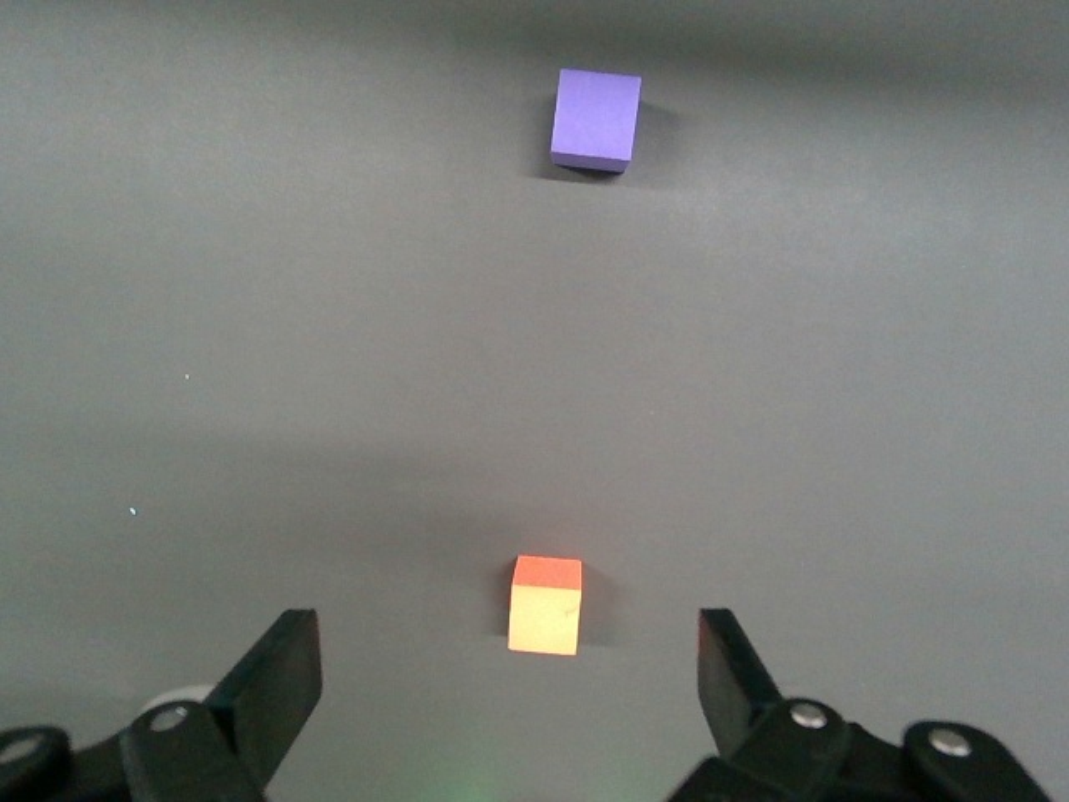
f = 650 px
direct distance the purple block seen at (x=595, y=121)–the orange block seen at (x=548, y=607) = 39.7 centimetres
the orange block seen at (x=548, y=607) width (real) = 6.2 centimetres
the orange block seen at (x=548, y=607) camera distance = 55.9 centimetres
